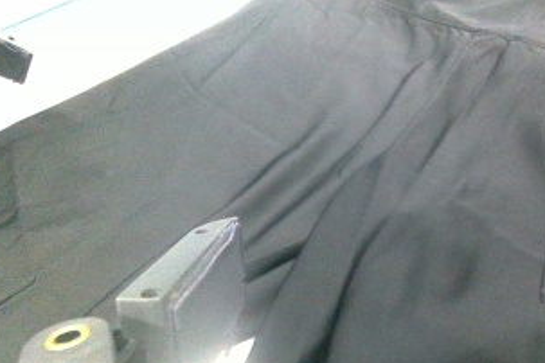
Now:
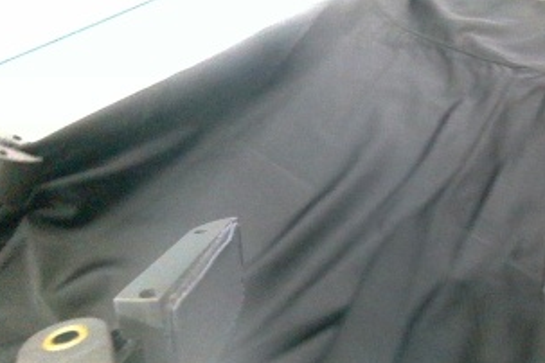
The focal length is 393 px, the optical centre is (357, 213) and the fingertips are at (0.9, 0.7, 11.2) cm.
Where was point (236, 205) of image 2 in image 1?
[207, 161]
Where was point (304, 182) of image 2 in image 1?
[271, 139]
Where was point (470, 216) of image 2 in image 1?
[422, 161]
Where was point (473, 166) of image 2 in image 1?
[428, 118]
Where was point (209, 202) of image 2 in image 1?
[182, 158]
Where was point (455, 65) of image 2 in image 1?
[418, 31]
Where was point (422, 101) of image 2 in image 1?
[385, 65]
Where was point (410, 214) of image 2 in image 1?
[367, 161]
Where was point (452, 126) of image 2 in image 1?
[411, 86]
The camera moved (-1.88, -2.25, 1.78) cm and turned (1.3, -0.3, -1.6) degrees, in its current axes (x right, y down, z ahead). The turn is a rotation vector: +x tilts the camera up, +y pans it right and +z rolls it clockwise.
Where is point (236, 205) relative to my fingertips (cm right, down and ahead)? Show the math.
Same point in image 1: (207, 161)
Lens distortion: small
Corrected for the turn = (207, 161) rotated by (-1.3, 0.3, 1.6) degrees = (211, 166)
Parallax in y = 166 - 205 = -39 px
Pixels from centre = 166 - 213 = -47 px
Depth = (focal length · move down - pixels from centre · move ahead) / parallax = (393 · (-2.25) - (-47) · 1.78) / (-39) = (-884.25 - (-83.66)) / (-39) = -800.59 / (-39) = 20.5 cm
Right of the camera = (x - centre x) · depth / focal length = (236 - 357) · 20.5 / 393 = -6.3 cm
Down from the camera = (y - centre y) · depth / focal length = (205 - 213) · 20.5 / 393 = -0.4 cm
Offset = (right, down, depth) - fingertips = (-6.3, -0.4, 20.5) - (0.9, 0.7, 11.2) = (-7.2, -1.1, 9.3) cm
Would closing now pinch that exact spot? no
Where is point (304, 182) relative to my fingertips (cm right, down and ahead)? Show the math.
Same point in image 1: (271, 139)
Lens distortion: small
Corrected for the turn = (271, 139) rotated by (-1.3, 0.3, 1.6) degrees = (275, 146)
Parallax in y = 146 - 182 = -36 px
Pixels from centre = 146 - 213 = -67 px
Depth = (focal length · move down - pixels from centre · move ahead) / parallax = (393 · (-2.25) - (-67) · 1.78) / (-36) = (-884.25 - (-119.26)) / (-36) = -764.99 / (-36) = 21.2 cm
Right of the camera = (x - centre x) · depth / focal length = (304 - 357) · 21.2 / 393 = -2.9 cm
Down from the camera = (y - centre y) · depth / focal length = (182 - 213) · 21.2 / 393 = -1.7 cm
Offset = (right, down, depth) - fingertips = (-2.9, -1.7, 21.2) - (0.9, 0.7, 11.2) = (-3.8, -2.4, 10.0) cm
Would closing now pinch that exact spot? no
